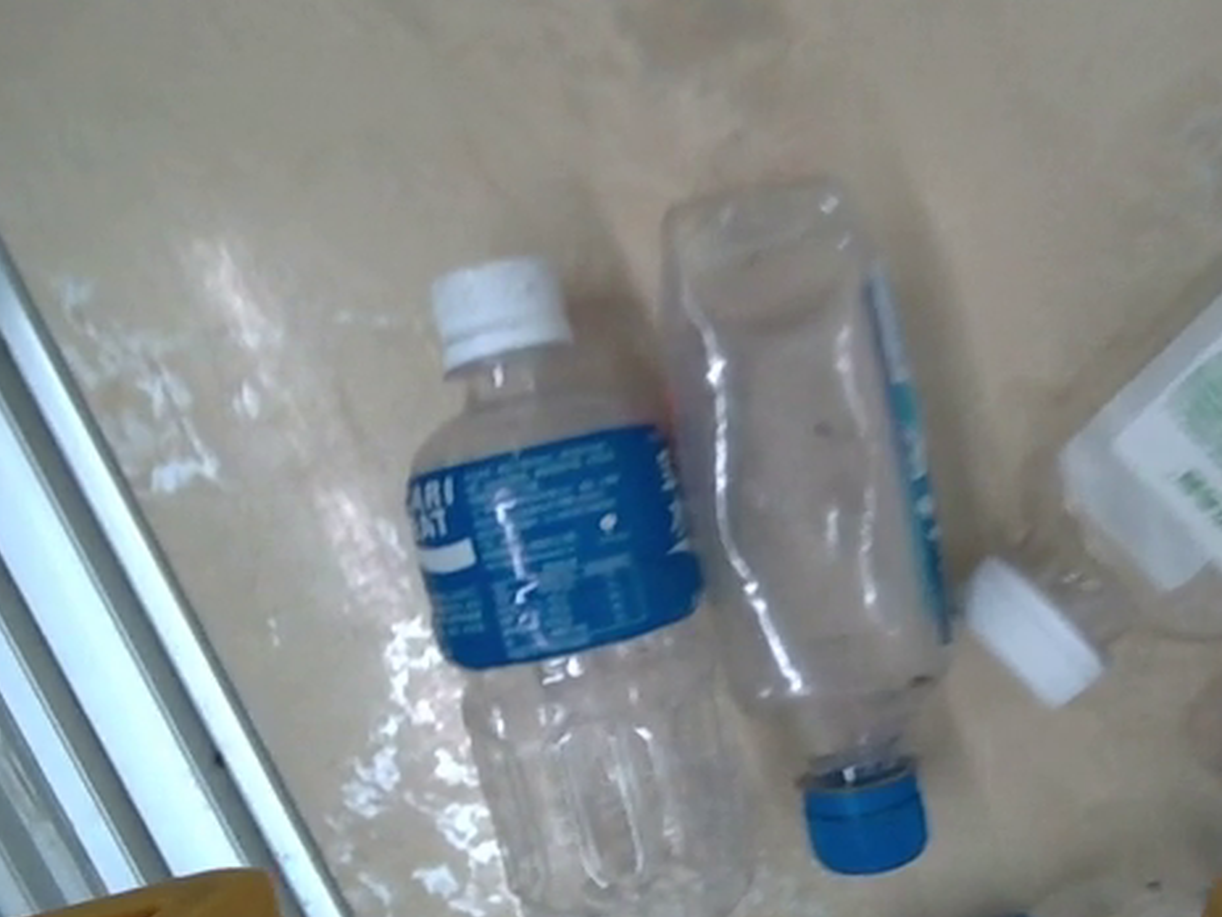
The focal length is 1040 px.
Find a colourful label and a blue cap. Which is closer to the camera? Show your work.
Colourful label: at (554, 549), depth ≈ 22.4 cm
Blue cap: at (870, 828), depth ≈ 24.9 cm
Compare the depths: 22.4 < 24.9
Closer to the camera: colourful label
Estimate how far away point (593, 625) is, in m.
0.227
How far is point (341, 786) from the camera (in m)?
0.293
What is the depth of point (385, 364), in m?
0.281
